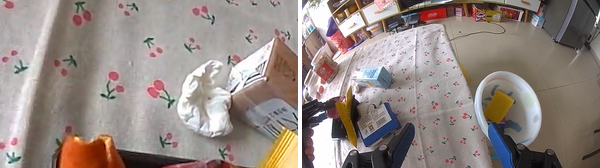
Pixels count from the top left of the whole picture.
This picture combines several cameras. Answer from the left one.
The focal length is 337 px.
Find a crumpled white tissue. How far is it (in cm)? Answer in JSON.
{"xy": [203, 104], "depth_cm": 18.7}
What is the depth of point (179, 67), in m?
0.203
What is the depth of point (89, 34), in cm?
18.3
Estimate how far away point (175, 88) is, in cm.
19.7
